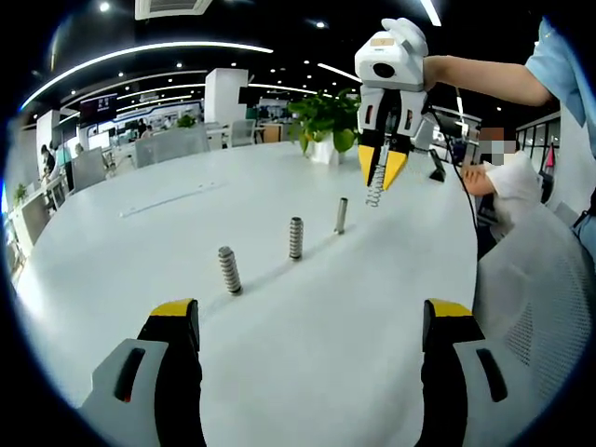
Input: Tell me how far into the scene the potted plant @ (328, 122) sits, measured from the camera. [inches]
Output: 23.8 inches.
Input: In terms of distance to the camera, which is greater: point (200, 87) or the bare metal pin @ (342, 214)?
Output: Point (200, 87).
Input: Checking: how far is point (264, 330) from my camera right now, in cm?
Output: 15.9 centimeters.
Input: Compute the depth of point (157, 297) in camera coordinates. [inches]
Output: 6.6 inches.
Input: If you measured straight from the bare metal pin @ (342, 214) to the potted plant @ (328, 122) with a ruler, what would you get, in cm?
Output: 44.1 centimeters.
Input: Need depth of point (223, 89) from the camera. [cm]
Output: 412.6 centimeters.
